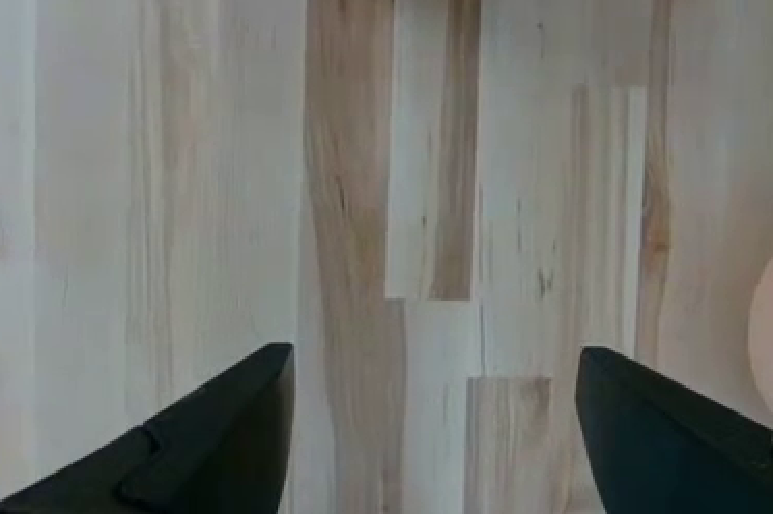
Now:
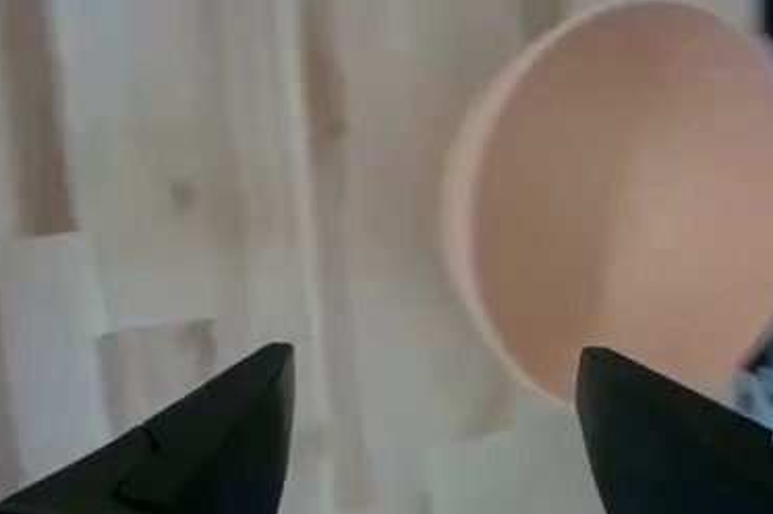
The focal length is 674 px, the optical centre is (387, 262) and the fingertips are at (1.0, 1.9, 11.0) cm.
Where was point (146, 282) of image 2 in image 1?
[508, 344]
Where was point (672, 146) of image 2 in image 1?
out of view
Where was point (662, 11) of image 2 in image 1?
out of view
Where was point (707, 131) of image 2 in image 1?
out of view
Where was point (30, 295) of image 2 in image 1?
[430, 341]
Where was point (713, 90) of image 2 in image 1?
out of view
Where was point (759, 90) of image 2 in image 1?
out of view
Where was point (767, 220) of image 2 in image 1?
out of view
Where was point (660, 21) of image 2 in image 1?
out of view
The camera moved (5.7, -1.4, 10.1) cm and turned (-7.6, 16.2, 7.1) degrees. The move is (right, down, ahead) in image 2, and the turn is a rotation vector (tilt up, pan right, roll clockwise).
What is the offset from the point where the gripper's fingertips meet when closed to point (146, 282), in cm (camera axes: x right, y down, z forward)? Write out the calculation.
Same point in image 1: (508, 344)
Lens distortion: small
Without the rotation = (508, 344) rotated by (7.6, -16.2, -7.1) degrees = (319, 250)
Shift in x = 319 - 146 = 173 px
Pixels from centre = 319 - 387 = -68 px
Depth = (focal length * move right - pixels from centre * move ahead) / shift = (674 * 5.7 - (-68) * 10.1) / 173 = (3841.8 - (-686.8)) / 173 = 4528.6 / 173 = 26.2 cm
Right of the camera = (x - centre x) * depth / focal length = (146 - 387) * 26.2 / 674 = -9.4 cm
Down from the camera = (y - centre y) * depth / focal length = (282 - 262) * 26.2 / 674 = 0.8 cm
Offset = (right, down, depth) - fingertips = (-9.4, 0.8, 26.2) - (1.0, 1.9, 11.0) = (-10.4, -1.1, 15.2) cm
Between the fingers? no
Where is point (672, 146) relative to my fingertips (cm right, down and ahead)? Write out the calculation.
Same point in image 1: out of view, so can't triangulate
Depth by eye ~ 30.2 cm
Right of the camera = (x - centre x) * depth / focal length = (672 - 387) * 30.2 / 674 = 12.8 cm
Down from the camera = (y - centre y) * depth / focal length = (146 - 262) * 30.2 / 674 = -5.2 cm
Offset = (right, down, depth) - fingertips = (12.8, -5.2, 30.2) - (1.0, 1.9, 11.0) = (11.8, -7.1, 19.2) cm
Between the fingers? no
